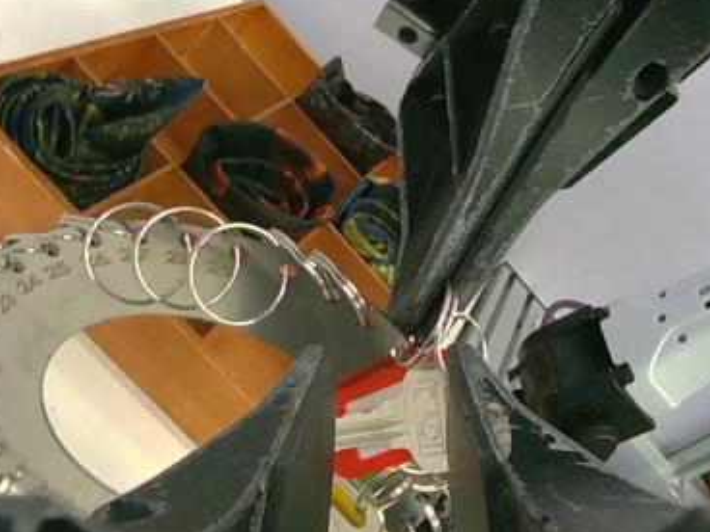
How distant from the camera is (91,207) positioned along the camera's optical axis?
1.233ft

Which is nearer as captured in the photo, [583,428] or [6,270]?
[6,270]

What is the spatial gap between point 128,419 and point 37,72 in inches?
7.32

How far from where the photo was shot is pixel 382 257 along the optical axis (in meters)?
0.523

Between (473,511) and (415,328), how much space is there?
0.085m

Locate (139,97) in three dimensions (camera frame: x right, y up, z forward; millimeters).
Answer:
(-110, 87, 394)

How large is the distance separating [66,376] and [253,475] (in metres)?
0.311

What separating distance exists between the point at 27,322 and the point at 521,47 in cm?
12.8

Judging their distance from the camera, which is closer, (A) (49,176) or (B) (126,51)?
(A) (49,176)

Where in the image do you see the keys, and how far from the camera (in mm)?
[400,417], 179 mm

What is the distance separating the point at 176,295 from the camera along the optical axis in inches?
6.76

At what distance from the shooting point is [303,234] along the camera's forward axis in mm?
466

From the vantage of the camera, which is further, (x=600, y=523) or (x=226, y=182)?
(x=226, y=182)

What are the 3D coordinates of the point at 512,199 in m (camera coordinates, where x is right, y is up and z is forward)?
(0.036, 0.015, 0.171)

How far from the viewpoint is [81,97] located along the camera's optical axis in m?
0.386

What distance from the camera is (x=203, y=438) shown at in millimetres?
394

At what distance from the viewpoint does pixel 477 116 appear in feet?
0.628

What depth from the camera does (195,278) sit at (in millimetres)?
171
